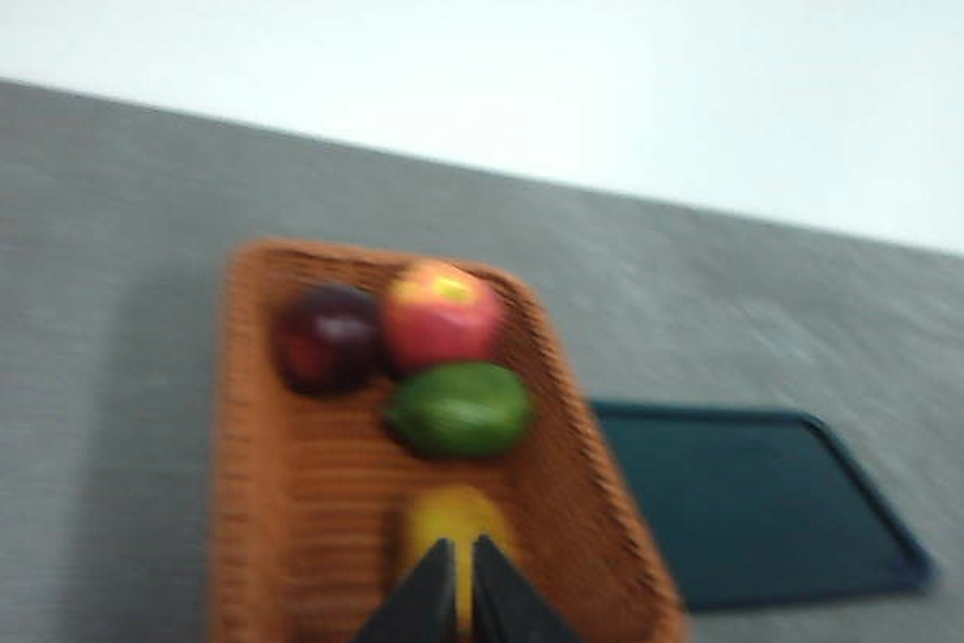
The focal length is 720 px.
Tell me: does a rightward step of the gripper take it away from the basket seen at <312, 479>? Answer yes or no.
Yes
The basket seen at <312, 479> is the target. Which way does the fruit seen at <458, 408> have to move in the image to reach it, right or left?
Left
